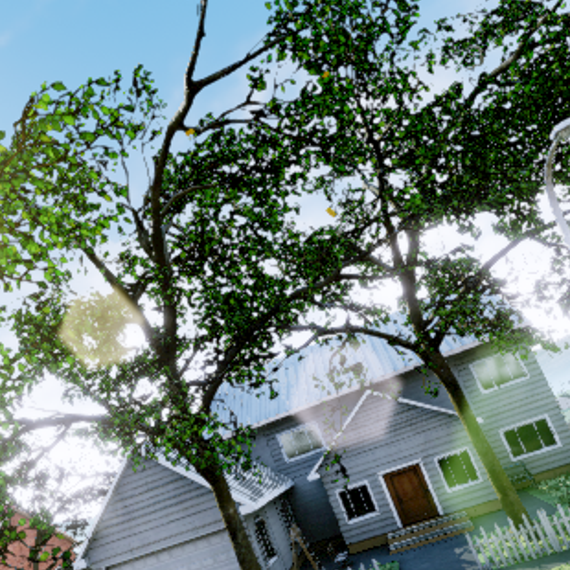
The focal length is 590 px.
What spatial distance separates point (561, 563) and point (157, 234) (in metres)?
12.7

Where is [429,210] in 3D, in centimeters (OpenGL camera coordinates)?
(339, 168, -1534)

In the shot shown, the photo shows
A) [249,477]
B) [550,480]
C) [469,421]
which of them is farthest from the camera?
[550,480]

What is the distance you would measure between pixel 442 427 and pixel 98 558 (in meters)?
13.9

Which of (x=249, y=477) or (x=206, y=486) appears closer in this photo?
(x=206, y=486)

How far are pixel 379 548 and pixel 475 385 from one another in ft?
27.3

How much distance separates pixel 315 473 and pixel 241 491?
4.60 metres

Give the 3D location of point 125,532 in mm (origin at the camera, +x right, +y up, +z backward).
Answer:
(-5653, -8807, -19353)

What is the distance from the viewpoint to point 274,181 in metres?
16.1

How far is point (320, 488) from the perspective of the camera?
2630 centimetres

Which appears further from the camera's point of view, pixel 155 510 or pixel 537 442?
pixel 537 442

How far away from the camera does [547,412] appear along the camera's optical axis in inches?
1009

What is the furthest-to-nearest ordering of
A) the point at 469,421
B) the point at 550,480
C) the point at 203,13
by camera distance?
1. the point at 550,480
2. the point at 469,421
3. the point at 203,13

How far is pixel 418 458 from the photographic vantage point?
912 inches

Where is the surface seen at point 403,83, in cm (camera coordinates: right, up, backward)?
(250, 435, -1430)

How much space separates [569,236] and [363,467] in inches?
515

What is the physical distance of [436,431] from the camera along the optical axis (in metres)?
23.3

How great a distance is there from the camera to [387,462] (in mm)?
23300

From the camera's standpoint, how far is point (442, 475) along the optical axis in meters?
22.9

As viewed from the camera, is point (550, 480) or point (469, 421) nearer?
point (469, 421)

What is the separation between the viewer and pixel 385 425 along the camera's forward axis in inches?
931

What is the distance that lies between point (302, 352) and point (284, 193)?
55.7 ft

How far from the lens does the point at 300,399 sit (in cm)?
2728
